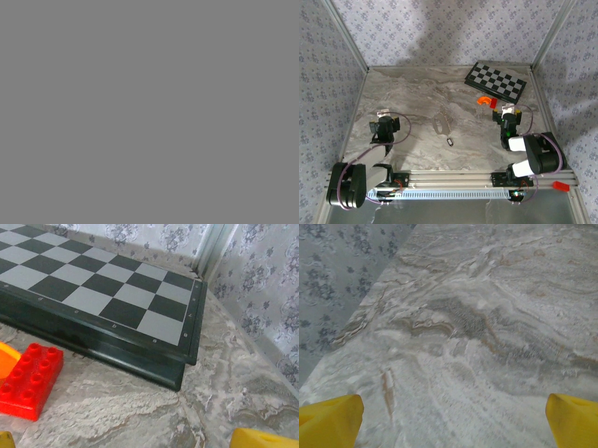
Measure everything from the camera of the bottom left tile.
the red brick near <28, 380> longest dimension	64 mm
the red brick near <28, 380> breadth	34 mm
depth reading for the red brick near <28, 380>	170 mm
